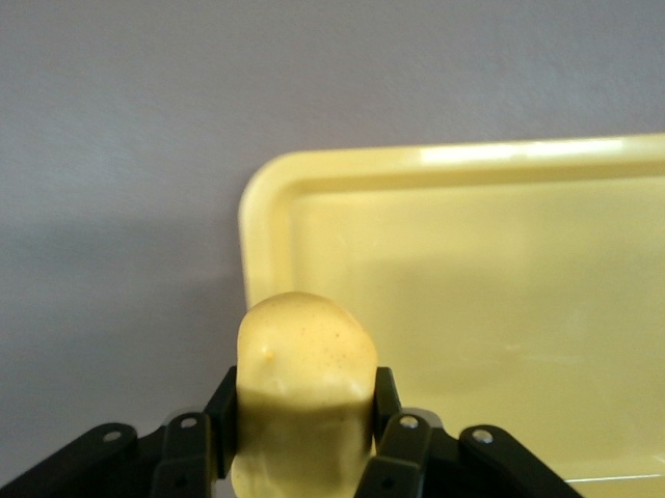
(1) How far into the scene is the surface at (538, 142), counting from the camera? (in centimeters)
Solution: The camera is 23.3cm from the surface at (538, 142).
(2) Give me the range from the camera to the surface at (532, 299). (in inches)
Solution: 10.3in from the camera.
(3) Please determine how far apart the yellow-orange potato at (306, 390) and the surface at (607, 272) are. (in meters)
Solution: About 0.232m apart.
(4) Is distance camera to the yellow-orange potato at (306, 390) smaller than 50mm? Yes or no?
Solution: No.
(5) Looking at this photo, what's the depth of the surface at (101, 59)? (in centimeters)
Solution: Its depth is about 23.4cm.
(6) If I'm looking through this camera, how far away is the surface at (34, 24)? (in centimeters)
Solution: That's 23.1cm.
